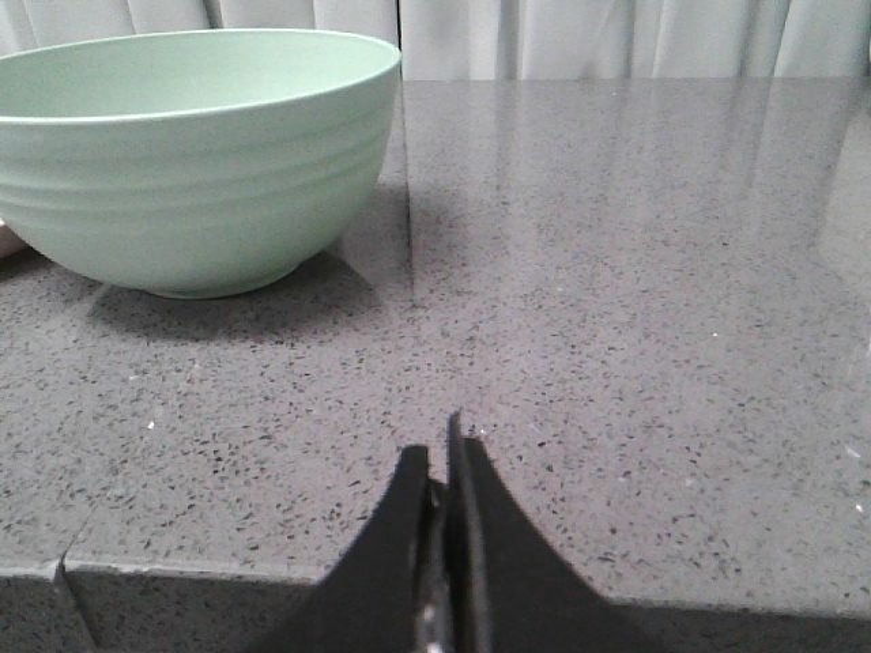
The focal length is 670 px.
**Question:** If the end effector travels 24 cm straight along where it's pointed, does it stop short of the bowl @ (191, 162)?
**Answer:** nope

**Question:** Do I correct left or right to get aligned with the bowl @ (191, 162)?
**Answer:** left

